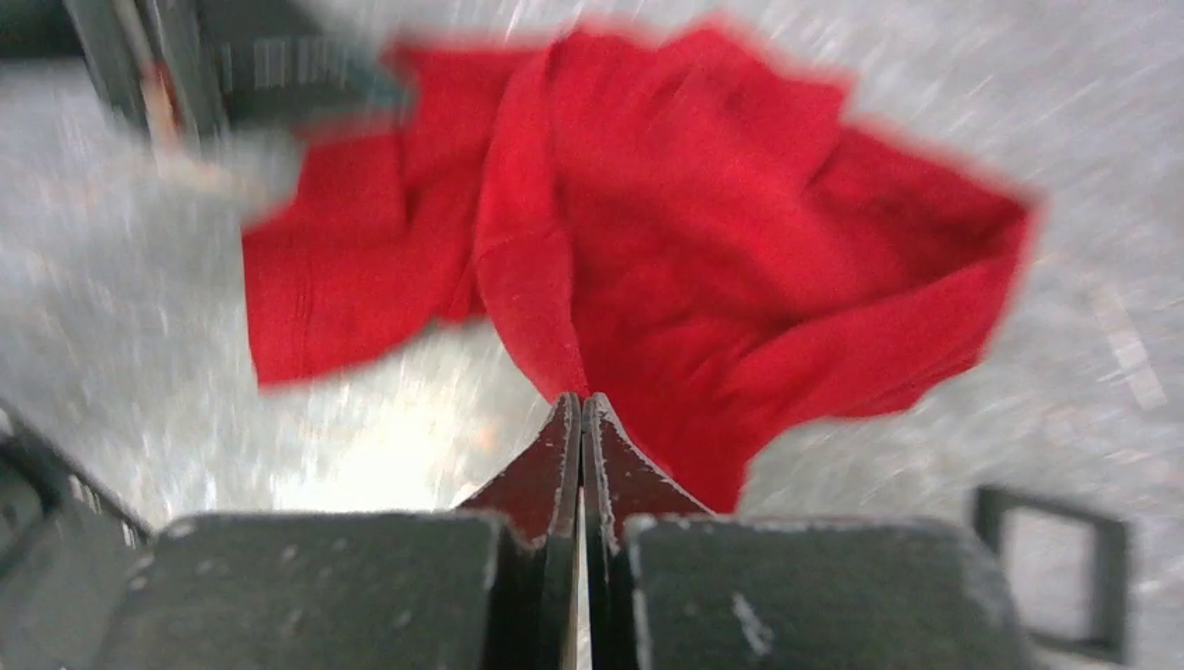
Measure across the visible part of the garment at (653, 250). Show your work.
Physical size ≈ 35.0 cm
Edges: (307, 154), (985, 343)
Size in the image = √((985 - 307)² + (343 - 154)²) = 704 px
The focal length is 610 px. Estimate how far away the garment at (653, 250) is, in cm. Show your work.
Depth = focal length × physical size / size in the image = 610 × 35.0 / 704 = 30.3 cm
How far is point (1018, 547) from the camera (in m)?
0.306
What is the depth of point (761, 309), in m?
0.294
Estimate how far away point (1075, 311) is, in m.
0.334
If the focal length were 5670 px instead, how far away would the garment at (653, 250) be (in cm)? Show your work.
Depth = focal length × physical size / size in the image = 5670 × 35.0 / 704 = 281.9 cm
